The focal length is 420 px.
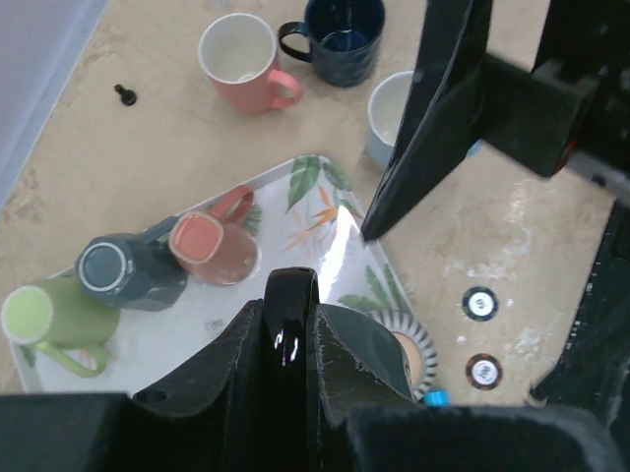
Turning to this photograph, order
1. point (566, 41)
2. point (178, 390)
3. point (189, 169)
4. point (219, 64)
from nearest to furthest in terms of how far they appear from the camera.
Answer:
1. point (178, 390)
2. point (566, 41)
3. point (219, 64)
4. point (189, 169)

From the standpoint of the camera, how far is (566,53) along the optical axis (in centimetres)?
16.1

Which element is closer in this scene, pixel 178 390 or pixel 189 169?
pixel 178 390

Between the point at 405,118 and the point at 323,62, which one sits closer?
the point at 405,118

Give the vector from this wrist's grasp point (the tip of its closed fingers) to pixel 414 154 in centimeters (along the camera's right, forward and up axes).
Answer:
(5.2, 2.7, 5.9)

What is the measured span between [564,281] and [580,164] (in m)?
0.355

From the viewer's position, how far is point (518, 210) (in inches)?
19.70

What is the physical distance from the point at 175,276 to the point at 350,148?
0.257 metres

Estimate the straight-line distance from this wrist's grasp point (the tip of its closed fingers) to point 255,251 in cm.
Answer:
34.8

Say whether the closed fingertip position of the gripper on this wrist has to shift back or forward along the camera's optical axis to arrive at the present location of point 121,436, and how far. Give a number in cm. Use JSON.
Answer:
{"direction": "back", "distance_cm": 11.6}

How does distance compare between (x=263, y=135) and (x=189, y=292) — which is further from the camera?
(x=263, y=135)

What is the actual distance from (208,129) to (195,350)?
10.81 inches

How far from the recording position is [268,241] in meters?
0.505

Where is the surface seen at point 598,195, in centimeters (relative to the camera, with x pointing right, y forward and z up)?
(33.2, 49.8, 4.8)

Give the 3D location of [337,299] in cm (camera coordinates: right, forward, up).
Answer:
(2.5, 49.0, -7.3)

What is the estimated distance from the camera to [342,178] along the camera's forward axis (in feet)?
1.650

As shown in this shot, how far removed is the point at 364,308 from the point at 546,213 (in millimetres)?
241

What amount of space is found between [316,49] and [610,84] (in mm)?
365

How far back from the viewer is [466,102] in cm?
18.0

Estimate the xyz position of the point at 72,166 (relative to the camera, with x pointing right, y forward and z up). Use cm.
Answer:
(-31.6, 54.2, 9.0)

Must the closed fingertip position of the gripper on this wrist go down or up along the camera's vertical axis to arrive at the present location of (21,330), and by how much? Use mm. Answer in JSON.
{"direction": "down", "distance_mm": 67}

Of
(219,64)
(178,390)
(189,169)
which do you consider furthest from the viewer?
(189,169)

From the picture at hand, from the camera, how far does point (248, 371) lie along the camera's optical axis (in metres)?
0.084

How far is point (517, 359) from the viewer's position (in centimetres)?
47.5

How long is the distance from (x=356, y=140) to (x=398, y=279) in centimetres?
18.0

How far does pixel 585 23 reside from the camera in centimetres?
14.8

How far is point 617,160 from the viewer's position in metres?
0.173
